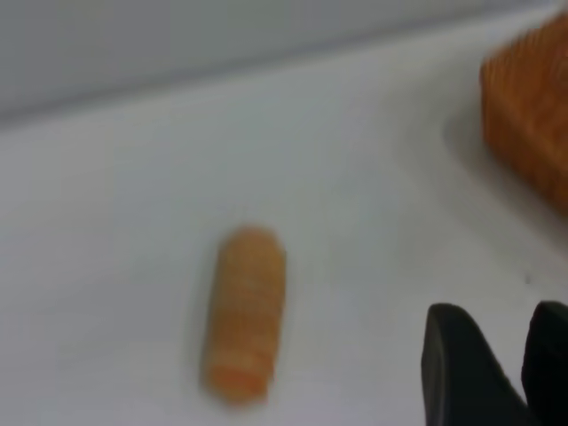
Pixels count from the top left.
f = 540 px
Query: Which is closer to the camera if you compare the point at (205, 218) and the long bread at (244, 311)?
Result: The long bread at (244, 311).
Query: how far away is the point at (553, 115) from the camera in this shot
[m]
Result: Approximately 0.591 metres.
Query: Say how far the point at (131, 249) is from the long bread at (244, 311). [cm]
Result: Approximately 13.6 centimetres.
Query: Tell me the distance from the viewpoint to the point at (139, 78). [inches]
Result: Approximately 24.3 inches.
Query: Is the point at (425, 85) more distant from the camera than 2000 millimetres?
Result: No.
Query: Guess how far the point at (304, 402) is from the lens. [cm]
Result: Approximately 44.1 centimetres.
